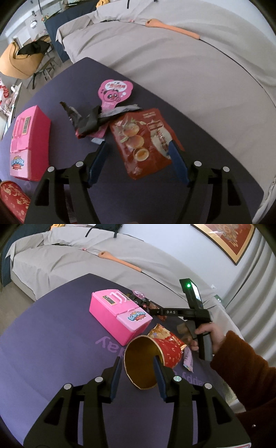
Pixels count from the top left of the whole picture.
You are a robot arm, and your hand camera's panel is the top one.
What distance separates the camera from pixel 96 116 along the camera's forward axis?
0.116 m

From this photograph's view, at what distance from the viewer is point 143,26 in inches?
22.99

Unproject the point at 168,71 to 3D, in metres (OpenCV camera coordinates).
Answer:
(0.072, -0.108, 0.240)

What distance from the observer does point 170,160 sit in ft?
0.352

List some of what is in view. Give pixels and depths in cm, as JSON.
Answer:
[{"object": "crumpled black wrapper", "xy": [90, 120], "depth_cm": 11.5}, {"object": "grey covered sofa", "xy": [172, 60], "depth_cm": 26.5}, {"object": "red snack wrapper", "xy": [143, 141], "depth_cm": 10.9}, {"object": "wooden spoon", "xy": [172, 28], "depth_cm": 45.8}, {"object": "pink panda lid", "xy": [113, 91], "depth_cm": 15.0}]

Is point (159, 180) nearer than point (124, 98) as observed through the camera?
Yes

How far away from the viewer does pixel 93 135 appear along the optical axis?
0.117 meters

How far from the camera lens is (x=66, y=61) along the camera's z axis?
1313mm

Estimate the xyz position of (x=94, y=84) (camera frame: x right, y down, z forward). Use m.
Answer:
(-0.083, -0.059, 0.183)

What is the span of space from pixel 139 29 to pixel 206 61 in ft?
1.620

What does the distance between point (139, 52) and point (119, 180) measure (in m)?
0.337

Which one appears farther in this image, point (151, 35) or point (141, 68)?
point (151, 35)

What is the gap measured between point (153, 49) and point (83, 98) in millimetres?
274

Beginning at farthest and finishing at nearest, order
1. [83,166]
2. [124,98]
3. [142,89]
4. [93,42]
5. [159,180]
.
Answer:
[93,42] > [142,89] > [124,98] > [159,180] > [83,166]

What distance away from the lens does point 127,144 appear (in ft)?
0.357

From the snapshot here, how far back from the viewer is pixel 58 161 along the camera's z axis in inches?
4.26

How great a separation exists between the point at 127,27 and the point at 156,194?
86.2cm

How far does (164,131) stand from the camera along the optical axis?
11.6 cm
